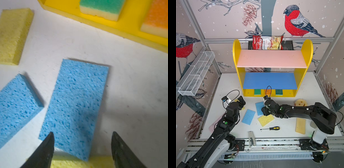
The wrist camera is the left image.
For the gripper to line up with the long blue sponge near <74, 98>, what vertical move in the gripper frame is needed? up: 6 millimeters
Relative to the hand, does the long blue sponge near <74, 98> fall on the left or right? left
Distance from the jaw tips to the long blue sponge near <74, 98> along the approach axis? 52 millimeters
